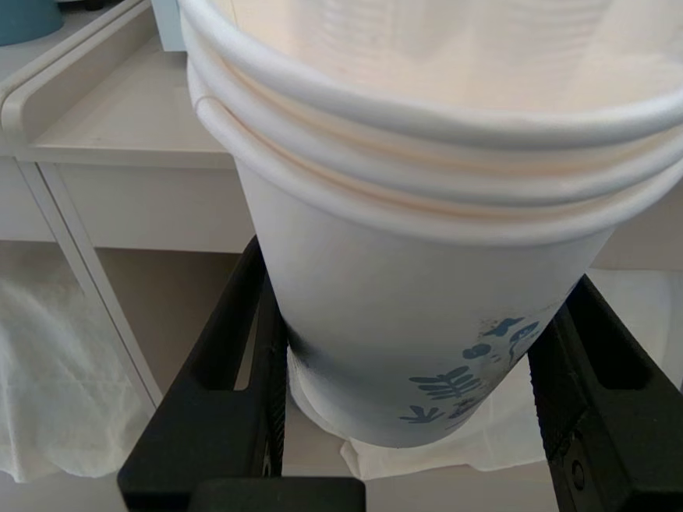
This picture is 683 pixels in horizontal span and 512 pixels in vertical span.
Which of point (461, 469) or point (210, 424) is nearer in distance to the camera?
point (210, 424)

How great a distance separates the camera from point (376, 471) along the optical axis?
0.668 meters

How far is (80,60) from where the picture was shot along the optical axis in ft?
1.418

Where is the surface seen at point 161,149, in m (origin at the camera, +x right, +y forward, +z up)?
(-0.128, 0.370, 0.076)

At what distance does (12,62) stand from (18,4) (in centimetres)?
7.7

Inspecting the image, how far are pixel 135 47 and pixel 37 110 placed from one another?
160 millimetres

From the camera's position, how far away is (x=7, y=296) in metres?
0.677

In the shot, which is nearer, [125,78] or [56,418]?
[125,78]

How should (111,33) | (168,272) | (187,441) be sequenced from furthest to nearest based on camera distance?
(168,272) → (111,33) → (187,441)

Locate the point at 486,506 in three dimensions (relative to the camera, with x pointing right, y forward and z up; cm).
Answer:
(21.0, 71.9, -36.0)

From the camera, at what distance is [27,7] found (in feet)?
1.758

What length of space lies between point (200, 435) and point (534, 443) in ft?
2.242

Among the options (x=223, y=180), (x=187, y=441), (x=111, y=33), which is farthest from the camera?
(x=111, y=33)

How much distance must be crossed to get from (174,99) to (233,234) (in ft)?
0.402

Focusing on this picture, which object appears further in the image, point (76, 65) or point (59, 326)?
point (59, 326)

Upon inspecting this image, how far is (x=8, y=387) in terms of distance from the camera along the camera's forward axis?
2.314 ft

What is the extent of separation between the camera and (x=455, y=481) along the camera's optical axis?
69.0cm

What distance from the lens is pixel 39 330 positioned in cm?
69.0

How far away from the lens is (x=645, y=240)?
0.382 m

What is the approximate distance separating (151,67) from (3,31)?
185 millimetres

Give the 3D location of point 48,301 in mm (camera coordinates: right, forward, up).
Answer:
(-384, 683, -59)

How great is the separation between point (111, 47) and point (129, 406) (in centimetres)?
47.3

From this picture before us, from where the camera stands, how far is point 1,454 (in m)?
0.726
